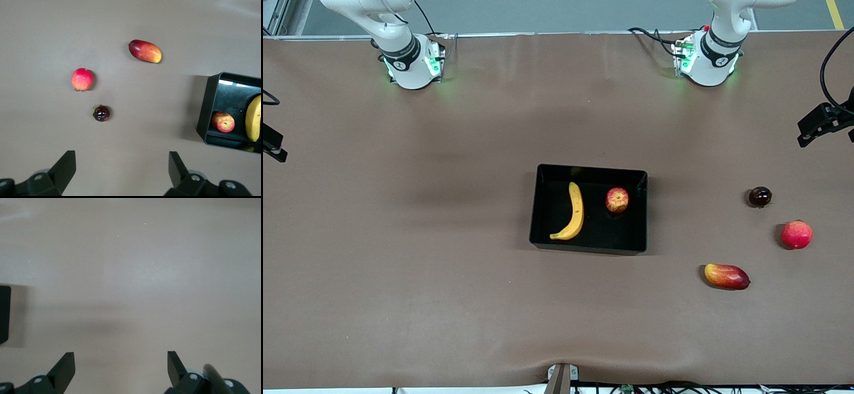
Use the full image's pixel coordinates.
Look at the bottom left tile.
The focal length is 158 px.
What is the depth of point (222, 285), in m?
0.64
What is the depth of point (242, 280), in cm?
63.9
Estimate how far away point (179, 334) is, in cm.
64.9
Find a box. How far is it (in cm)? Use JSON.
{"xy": [4, 314], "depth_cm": 60.1}
